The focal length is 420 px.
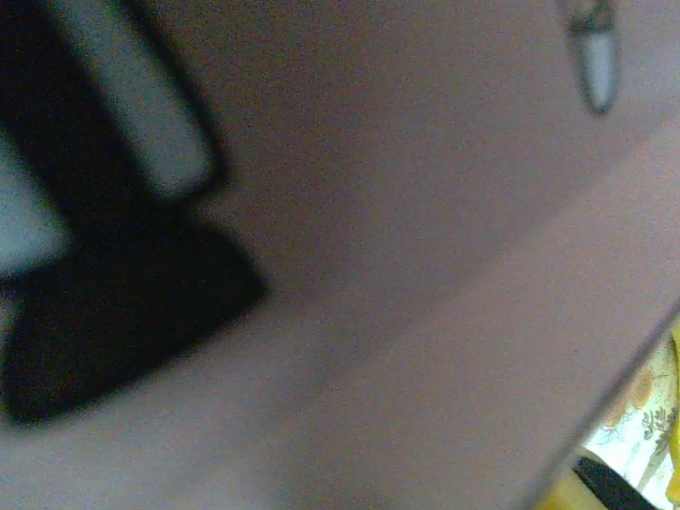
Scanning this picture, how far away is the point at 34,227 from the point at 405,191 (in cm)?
9.3

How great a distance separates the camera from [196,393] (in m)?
0.10

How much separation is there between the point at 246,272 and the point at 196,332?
1.8 cm

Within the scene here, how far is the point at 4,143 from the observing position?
0.08 metres

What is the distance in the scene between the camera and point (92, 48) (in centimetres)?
8.0

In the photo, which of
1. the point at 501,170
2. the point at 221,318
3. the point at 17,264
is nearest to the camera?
the point at 17,264

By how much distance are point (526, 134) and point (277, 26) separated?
104mm

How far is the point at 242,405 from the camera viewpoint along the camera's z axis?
0.350 feet

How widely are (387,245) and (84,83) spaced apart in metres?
0.08

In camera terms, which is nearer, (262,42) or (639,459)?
(262,42)

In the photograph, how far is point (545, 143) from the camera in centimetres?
16.5

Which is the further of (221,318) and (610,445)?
(610,445)

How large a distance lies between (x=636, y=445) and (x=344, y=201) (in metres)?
0.29

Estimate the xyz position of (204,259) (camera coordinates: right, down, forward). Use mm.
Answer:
(-31, 1, 98)

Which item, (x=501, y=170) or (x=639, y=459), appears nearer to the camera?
(x=501, y=170)

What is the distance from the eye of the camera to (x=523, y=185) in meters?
0.16

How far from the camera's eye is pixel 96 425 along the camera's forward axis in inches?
3.54

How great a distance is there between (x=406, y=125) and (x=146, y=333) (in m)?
0.09

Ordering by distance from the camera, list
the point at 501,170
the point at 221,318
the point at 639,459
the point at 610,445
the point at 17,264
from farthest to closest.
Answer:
the point at 639,459 → the point at 610,445 → the point at 501,170 → the point at 221,318 → the point at 17,264

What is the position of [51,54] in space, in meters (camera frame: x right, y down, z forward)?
(-0.053, -0.037, 0.077)

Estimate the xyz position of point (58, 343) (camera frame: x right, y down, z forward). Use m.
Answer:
(-0.057, 0.018, 0.084)

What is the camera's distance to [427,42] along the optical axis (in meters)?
0.12

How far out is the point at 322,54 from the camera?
0.348ft
